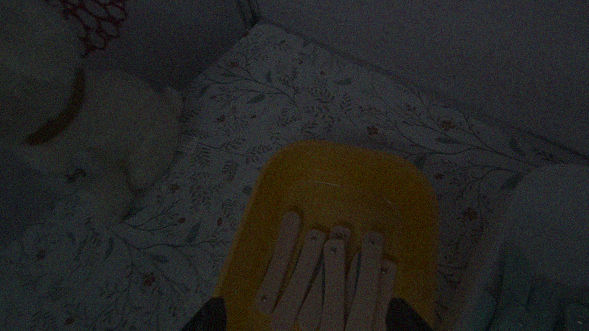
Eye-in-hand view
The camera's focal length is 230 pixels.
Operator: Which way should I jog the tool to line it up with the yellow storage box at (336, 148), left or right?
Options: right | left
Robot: right
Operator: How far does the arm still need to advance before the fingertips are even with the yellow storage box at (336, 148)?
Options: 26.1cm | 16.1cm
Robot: 16.1cm
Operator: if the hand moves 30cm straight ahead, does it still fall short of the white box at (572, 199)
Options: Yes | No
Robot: No
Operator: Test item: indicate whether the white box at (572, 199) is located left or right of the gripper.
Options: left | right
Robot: right
